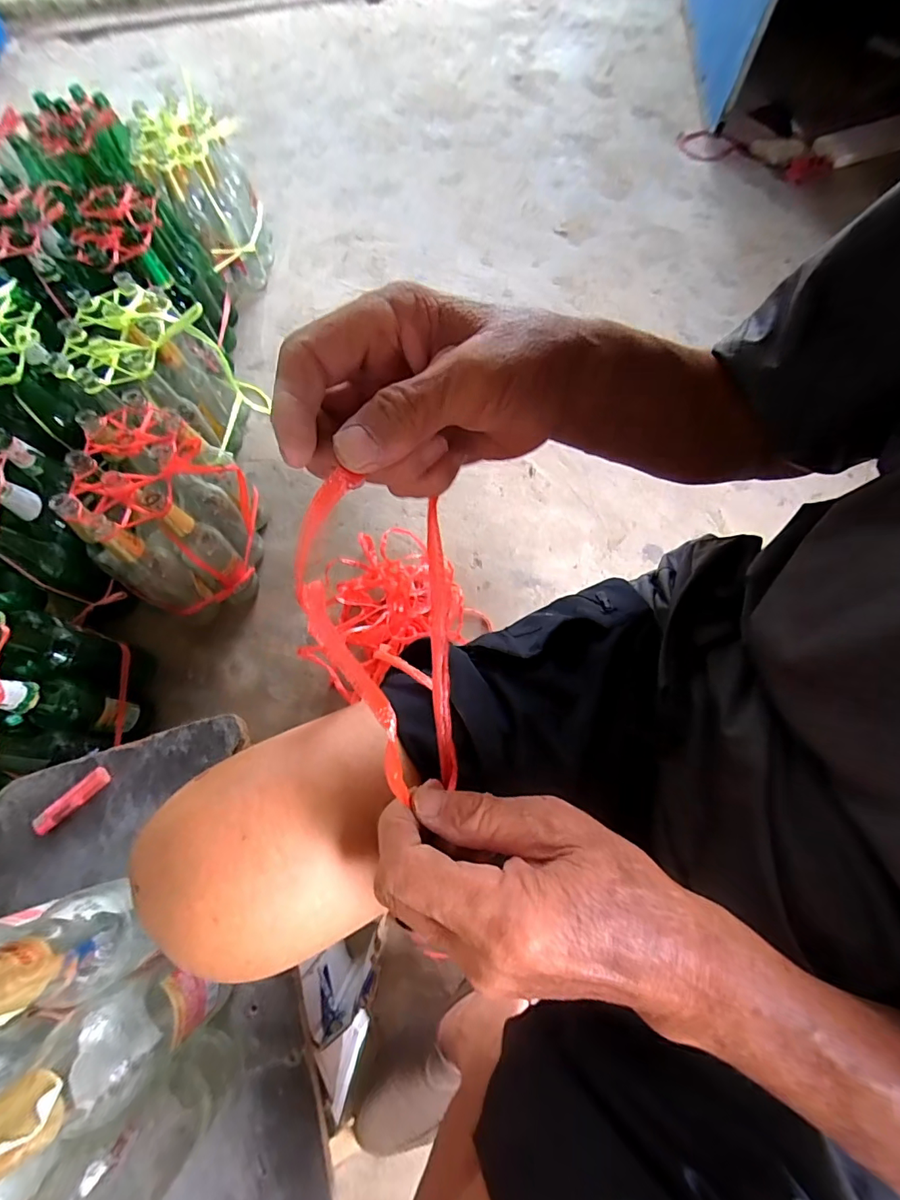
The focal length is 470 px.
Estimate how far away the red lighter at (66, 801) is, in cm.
51.6
